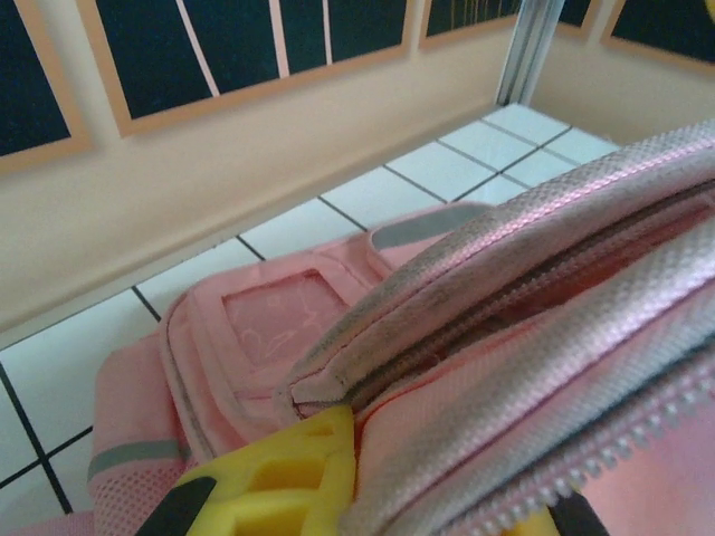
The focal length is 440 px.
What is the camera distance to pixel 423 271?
8.0cm

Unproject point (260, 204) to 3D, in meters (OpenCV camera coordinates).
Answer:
(-0.098, -0.068, 0.459)

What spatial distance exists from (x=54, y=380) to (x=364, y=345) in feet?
0.988

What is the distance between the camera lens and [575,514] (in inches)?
2.20

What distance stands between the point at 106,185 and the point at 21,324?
123mm

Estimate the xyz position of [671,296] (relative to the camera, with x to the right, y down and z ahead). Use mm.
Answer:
(36, 3, 50)

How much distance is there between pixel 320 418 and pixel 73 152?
31.9cm

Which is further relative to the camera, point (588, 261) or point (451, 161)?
point (451, 161)

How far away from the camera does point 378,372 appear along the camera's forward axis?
0.088 meters

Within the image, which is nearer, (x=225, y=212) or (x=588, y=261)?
(x=588, y=261)

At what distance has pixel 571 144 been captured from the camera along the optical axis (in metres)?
0.589

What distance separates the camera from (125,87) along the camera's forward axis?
314mm

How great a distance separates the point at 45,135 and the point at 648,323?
357 millimetres

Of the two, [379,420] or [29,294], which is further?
[29,294]

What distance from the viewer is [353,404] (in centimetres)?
9.0

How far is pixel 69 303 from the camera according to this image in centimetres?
34.8

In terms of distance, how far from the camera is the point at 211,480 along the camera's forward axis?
0.063 metres

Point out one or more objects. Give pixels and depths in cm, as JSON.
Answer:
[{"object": "student bag", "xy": [536, 257], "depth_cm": 7.7}]
